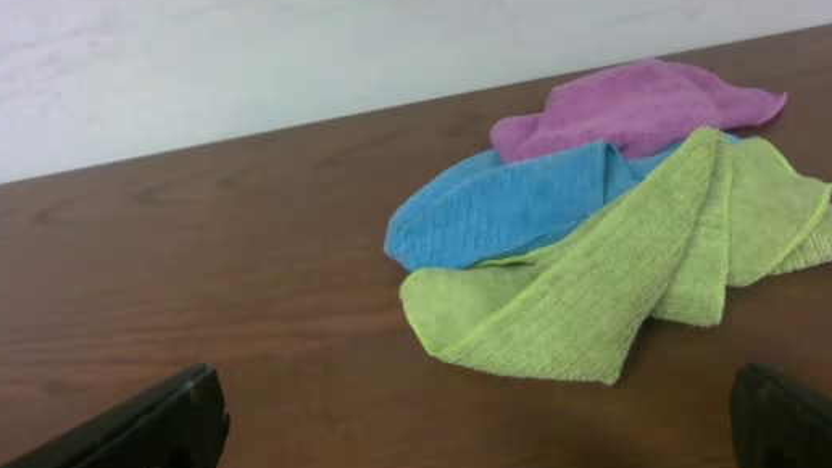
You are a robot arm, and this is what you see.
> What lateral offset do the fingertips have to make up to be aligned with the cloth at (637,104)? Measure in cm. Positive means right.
+13.6
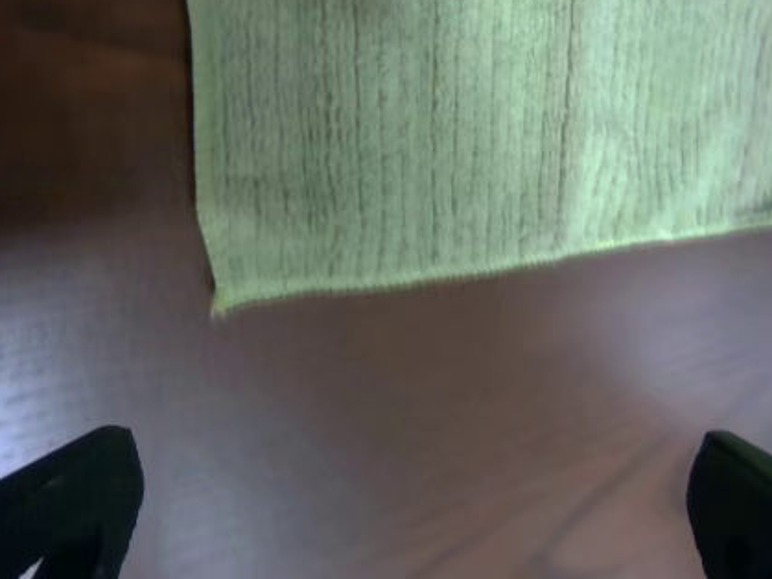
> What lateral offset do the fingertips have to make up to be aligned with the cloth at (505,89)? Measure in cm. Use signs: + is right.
+3.3
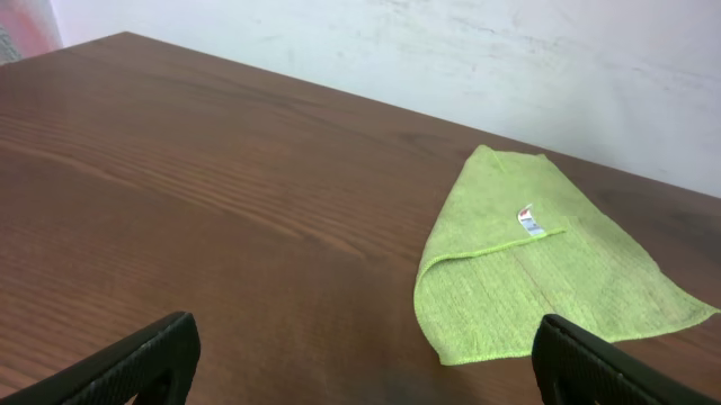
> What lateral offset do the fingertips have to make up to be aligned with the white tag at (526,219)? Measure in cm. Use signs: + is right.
+18.7
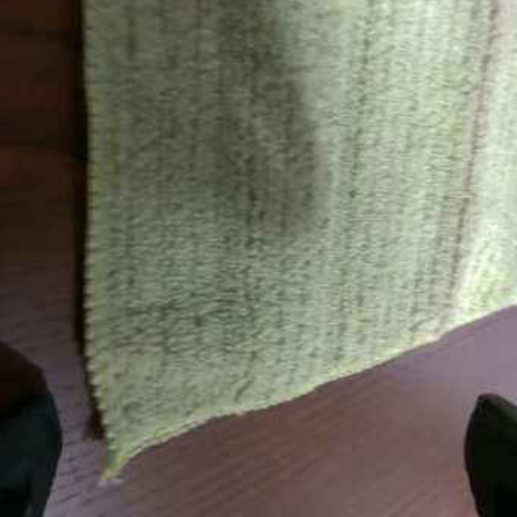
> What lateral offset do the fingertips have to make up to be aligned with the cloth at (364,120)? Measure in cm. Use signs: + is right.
+3.0
